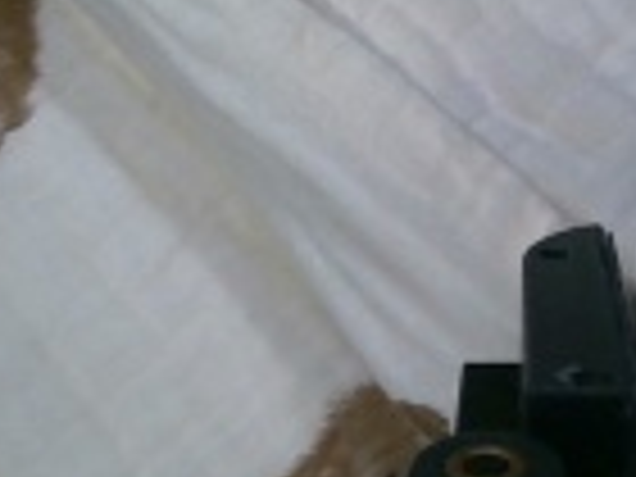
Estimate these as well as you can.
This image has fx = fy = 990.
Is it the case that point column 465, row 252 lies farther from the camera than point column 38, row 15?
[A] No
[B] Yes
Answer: [A]
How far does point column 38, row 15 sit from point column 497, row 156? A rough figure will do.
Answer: 4in.
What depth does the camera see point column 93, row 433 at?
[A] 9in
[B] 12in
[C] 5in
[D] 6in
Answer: [D]
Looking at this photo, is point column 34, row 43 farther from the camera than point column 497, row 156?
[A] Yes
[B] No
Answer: [A]
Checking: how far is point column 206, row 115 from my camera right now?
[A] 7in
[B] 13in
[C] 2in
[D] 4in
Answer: [A]
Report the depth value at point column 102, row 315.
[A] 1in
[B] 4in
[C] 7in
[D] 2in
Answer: [C]
